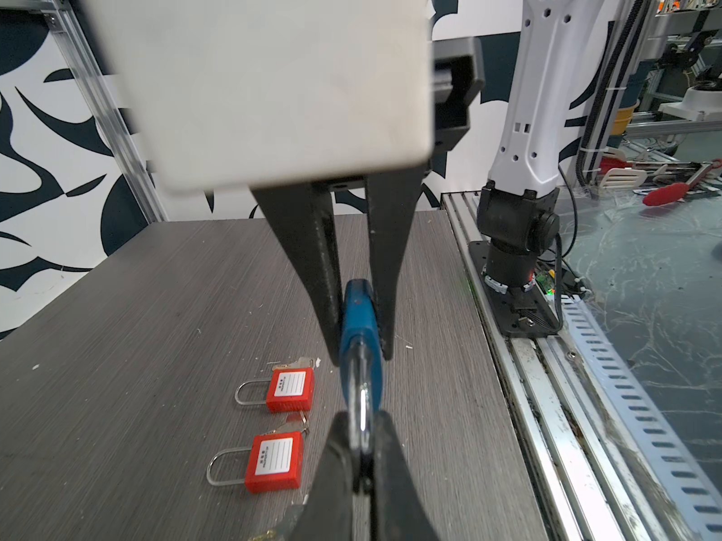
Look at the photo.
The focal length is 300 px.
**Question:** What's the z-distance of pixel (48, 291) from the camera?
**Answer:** Approx. 549 millimeters.

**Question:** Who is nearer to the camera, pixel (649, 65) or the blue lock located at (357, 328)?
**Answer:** The blue lock located at (357, 328).

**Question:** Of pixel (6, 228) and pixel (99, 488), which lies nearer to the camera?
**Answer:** Pixel (99, 488).

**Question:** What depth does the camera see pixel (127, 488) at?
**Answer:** Approx. 289 millimeters.

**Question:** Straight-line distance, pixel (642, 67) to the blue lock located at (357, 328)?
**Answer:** Approx. 795 millimeters.

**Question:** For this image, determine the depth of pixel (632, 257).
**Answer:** Approx. 472 millimeters.

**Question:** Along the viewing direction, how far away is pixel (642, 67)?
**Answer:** Approx. 555 millimeters.

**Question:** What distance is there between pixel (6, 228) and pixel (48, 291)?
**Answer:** Approx. 116 millimeters.

